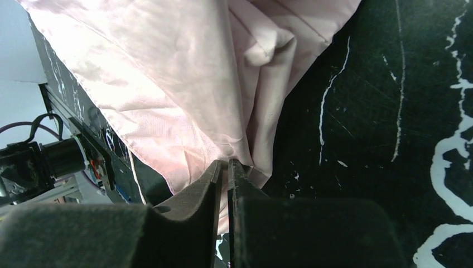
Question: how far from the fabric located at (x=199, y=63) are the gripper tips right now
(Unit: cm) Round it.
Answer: 7

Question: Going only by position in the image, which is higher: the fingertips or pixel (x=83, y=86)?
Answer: pixel (x=83, y=86)

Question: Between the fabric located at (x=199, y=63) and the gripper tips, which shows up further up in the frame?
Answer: the fabric located at (x=199, y=63)

